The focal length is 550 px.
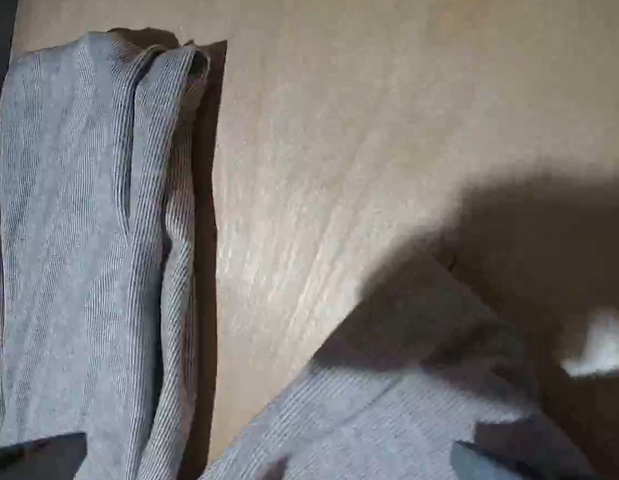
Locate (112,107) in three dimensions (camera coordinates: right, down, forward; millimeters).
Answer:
(-80, -55, 218)

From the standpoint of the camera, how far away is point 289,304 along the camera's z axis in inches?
7.56

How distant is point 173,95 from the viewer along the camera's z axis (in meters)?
0.205

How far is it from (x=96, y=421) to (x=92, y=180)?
0.129 metres

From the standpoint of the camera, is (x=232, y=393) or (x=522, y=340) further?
(x=232, y=393)

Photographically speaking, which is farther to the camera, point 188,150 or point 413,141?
point 188,150

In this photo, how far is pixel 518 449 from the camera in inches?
4.44

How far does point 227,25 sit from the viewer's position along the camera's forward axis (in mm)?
215

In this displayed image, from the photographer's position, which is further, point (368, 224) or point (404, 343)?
point (368, 224)

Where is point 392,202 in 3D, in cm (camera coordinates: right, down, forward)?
(2.5, -1.1, 16.3)

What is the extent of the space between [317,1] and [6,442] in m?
0.372

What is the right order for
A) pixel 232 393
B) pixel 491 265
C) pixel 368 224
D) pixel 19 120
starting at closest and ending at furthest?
pixel 491 265 → pixel 368 224 → pixel 232 393 → pixel 19 120

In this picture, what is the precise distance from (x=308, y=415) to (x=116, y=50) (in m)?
0.170

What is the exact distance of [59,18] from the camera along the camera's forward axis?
1.085 feet

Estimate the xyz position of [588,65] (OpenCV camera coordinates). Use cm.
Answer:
(6.4, -4.1, 12.5)

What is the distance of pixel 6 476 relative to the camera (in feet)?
0.252

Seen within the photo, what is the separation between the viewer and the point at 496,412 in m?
0.121

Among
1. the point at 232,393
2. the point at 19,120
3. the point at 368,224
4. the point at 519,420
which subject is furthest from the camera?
the point at 19,120

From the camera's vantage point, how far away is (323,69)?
0.181 m

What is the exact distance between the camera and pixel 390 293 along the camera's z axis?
0.137 m

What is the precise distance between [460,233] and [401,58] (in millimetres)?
54

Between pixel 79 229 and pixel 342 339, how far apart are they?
0.646 feet

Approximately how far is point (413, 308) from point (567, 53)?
70mm
